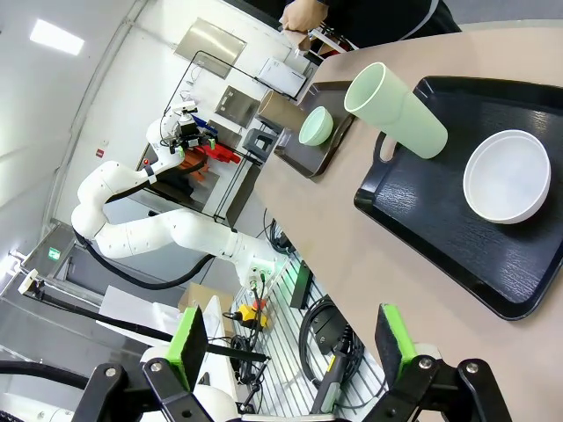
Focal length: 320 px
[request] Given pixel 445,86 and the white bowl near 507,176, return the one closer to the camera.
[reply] the white bowl near 507,176
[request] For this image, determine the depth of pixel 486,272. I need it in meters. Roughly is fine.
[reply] 0.32 meters
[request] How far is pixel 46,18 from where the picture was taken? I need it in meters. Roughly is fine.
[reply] 1.81 meters
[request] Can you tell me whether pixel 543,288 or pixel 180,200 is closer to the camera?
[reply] pixel 543,288
